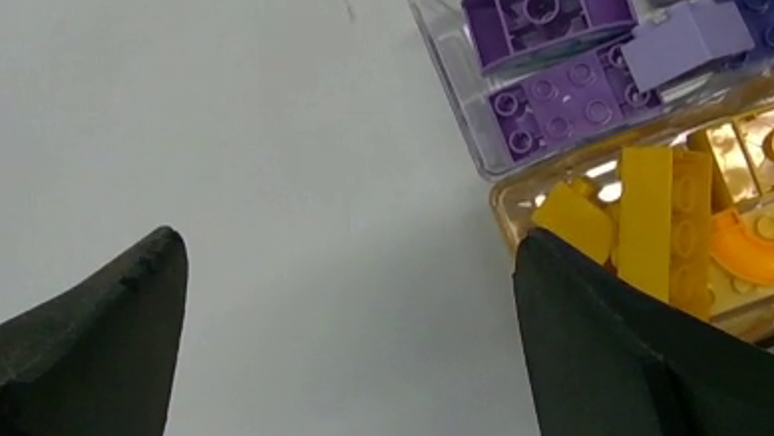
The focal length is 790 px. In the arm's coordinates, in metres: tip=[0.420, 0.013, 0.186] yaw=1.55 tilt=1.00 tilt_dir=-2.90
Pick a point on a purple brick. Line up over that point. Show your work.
Purple brick: at (697, 34)
Going straight down, the gripper lands at: (498, 227)
Error right in the picture ~ 0.068 m
Error up in the picture ~ 0.064 m
Picture right, in the arm's axes = (cos(yaw), sin(yaw)) = (cos(1.55), sin(1.55)) = (0.021, 1.000)
Picture up, in the arm's axes = (-sin(yaw), cos(yaw)) = (-1.000, 0.021)
Move = error right * picture right + error up * picture up = 0.068 * (0.021, 1.000) + 0.064 * (-1.000, 0.021) = (-0.063, 0.069) m
Target = tip + move = (0.420, 0.013) + (-0.063, 0.069) = (0.357, 0.082) m
Distance to move = sqrt((-0.063)**2 + 0.069**2) = 0.093 m
Lined up before moving (within 0.02 m)? 0.093 >= 0.02, so no
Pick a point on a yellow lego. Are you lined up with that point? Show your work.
Yellow lego: at (570, 210)
Going straight down, the gripper lands at: (498, 227)
Error right in the picture ~ 0.021 m
Error up in the picture ~ 0.005 m
Picture right, in the arm's axes = (cos(yaw), sin(yaw)) = (cos(1.55), sin(1.55)) = (0.021, 1.000)
Picture up, in the arm's axes = (-sin(yaw), cos(yaw)) = (-1.000, 0.021)
Move = error right * picture right + error up * picture up = 0.021 * (0.021, 1.000) + 0.005 * (-1.000, 0.021) = (-0.005, 0.021) m
Target = tip + move = (0.420, 0.013) + (-0.005, 0.021) = (0.415, 0.034) m
Distance to move = sqrt((-0.005)**2 + 0.021**2) = 0.022 m
Lined up (within 0.02 m)? 0.022 >= 0.02, so no
